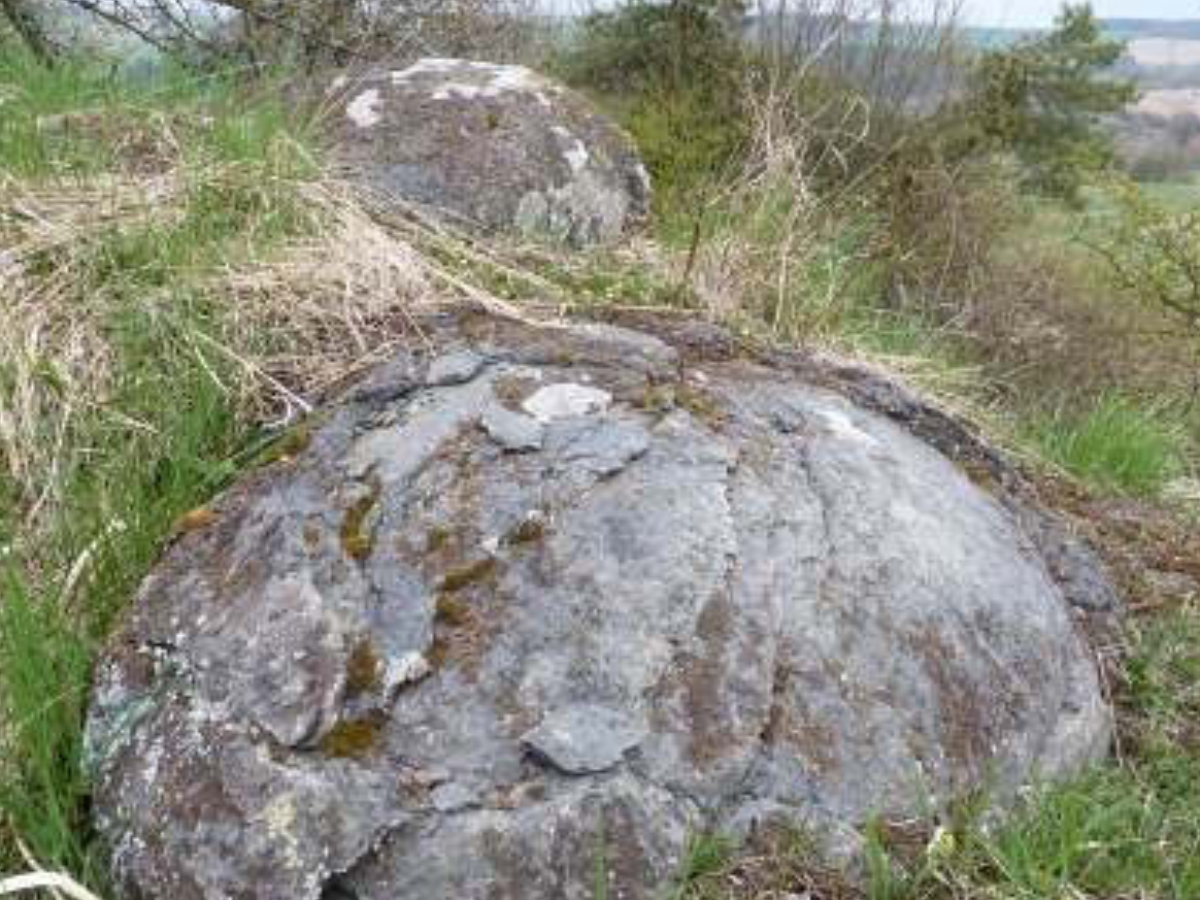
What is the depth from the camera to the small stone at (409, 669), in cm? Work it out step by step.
Opposite edges: (383, 675), (428, 661)
Physical size across the view ≈ 7.2 cm
Size in the image = √((428 - 383)² + (675 - 661)²) = 47 px
Focal length ≈ 1100 px
Depth = focal length × physical size / size in the image = 1100 × 7.2 / 47 = 168.5 cm
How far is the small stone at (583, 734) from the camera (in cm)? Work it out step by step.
Opposite edges: (527, 730), (635, 747)
Physical size across the view ≈ 15.8 cm
Size in the image = √((635 - 527)² + (747 - 730)²) = 109 px
Depth = focal length × physical size / size in the image = 1100 × 15.8 / 109 = 159.4 cm
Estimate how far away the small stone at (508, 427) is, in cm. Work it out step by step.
Opposite edges: (480, 419), (543, 441)
Physical size across the view ≈ 12.3 cm
Size in the image = √((543 - 480)² + (441 - 419)²) = 67 px
Depth = focal length × physical size / size in the image = 1100 × 12.3 / 67 = 201.9 cm
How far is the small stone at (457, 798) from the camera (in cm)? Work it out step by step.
Opposite edges: (434, 807), (476, 791)
Physical size across the view ≈ 6.3 cm
Size in the image = √((476 - 434)² + (807 - 791)²) = 45 px
Depth = focal length × physical size / size in the image = 1100 × 6.3 / 45 = 154.0 cm
